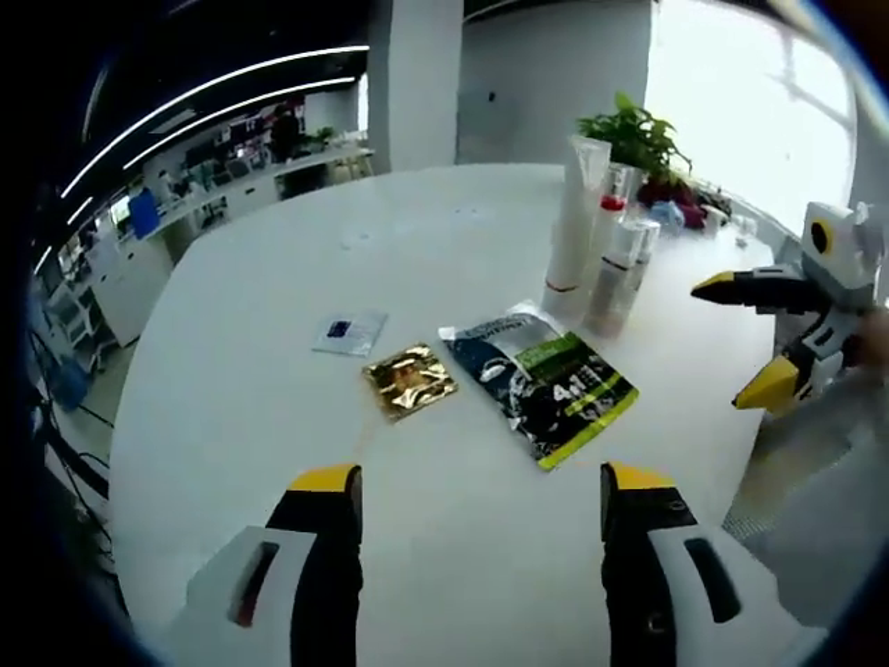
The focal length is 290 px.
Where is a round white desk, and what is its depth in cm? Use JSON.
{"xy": [250, 403], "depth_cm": 20.6}
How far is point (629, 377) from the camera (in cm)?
25.0
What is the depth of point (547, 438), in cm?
20.2
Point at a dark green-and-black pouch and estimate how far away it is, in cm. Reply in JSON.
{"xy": [545, 385], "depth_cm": 23.5}
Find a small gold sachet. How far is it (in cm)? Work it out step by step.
Location: (407, 381)
Opposite edges: (377, 395), (442, 364)
Apparent size = sqrt((442 - 377)^2 + (395 - 364)^2) = 72 px
Actual size ≈ 6.2 cm
Depth = focal length * actual size / apparent size = 290 * 6.2 / 72 = 25.0 cm
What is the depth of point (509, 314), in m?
0.309
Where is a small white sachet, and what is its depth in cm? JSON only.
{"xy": [349, 334], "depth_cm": 27.7}
